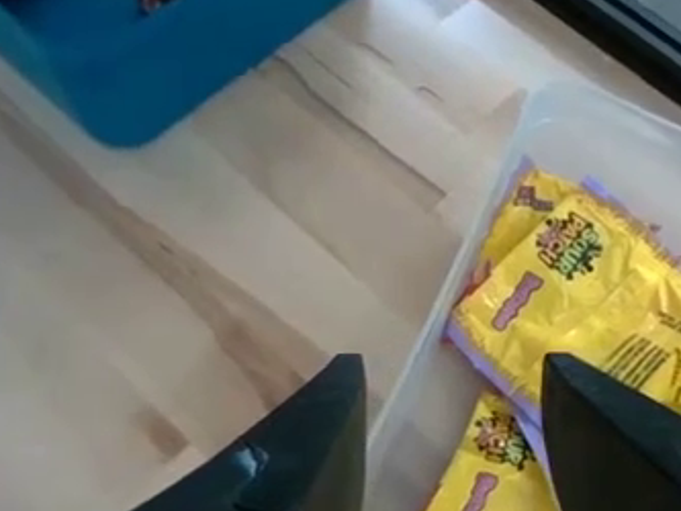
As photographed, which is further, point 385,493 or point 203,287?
point 203,287

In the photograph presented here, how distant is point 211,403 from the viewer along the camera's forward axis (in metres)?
0.24

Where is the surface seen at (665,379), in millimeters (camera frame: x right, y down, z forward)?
(109, 41, 212)

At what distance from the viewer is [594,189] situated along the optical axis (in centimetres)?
24.2

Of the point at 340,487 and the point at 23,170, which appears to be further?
the point at 23,170

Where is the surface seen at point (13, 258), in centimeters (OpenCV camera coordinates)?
(-12.4, 0.1, 26.8)

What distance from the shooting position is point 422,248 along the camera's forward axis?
0.28 metres

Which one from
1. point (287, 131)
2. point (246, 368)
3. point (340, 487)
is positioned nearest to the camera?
point (340, 487)

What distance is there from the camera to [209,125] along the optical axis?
30.1cm

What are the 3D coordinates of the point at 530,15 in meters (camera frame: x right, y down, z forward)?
(0.099, -0.125, 0.343)

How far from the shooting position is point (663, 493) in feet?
0.22

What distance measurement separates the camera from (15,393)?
0.801ft

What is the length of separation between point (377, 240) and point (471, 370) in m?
0.07

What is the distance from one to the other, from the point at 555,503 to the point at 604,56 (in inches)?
9.01

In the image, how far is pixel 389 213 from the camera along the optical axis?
0.934 ft

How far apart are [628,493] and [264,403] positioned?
0.599 feet

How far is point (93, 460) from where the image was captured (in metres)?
0.23

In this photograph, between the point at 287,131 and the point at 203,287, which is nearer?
the point at 203,287

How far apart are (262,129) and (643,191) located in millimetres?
162

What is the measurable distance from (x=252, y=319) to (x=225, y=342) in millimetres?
13

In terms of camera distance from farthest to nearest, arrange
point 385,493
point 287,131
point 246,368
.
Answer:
point 287,131
point 246,368
point 385,493

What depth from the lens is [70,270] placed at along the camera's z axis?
266 mm

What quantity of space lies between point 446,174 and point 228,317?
0.11 metres
